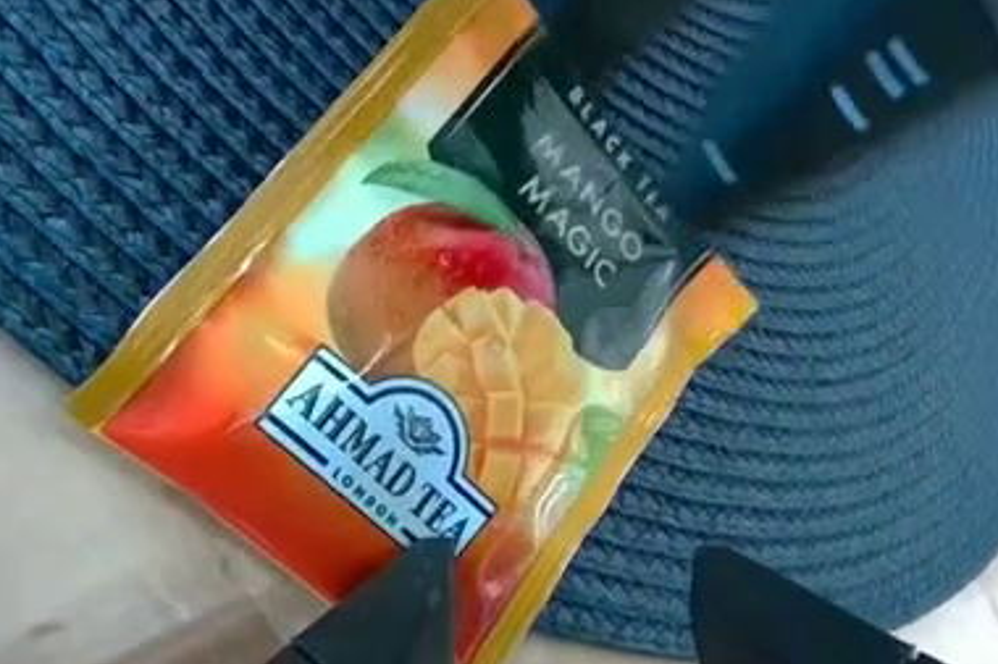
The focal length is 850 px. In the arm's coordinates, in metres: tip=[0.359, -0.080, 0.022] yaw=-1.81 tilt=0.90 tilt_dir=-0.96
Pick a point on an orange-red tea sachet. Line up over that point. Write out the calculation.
Orange-red tea sachet: at (405, 368)
Going straight down, the gripper lands at: (546, 583)
Error right in the image ≈ -0.025 m
Error up in the image ≈ 0.024 m
Image right, in the arm's axes = (cos(yaw), sin(yaw)) = (cos(-1.81), sin(-1.81)) = (-0.237, -0.972)
Image up, in the arm's axes = (-sin(yaw), cos(yaw)) = (0.972, -0.237)
Move = error right * image right + error up * image up = -0.025 * (-0.237, -0.972) + 0.024 * (0.972, -0.237) = (0.029, 0.019) m
Target = tip + move = (0.359, -0.080) + (0.029, 0.019) = (0.388, -0.061) m
Distance to move = sqrt(0.029^2 + 0.019^2) = 0.035 m
Lined up before moving (within 0.02 m)? 0.035 >= 0.02, so no
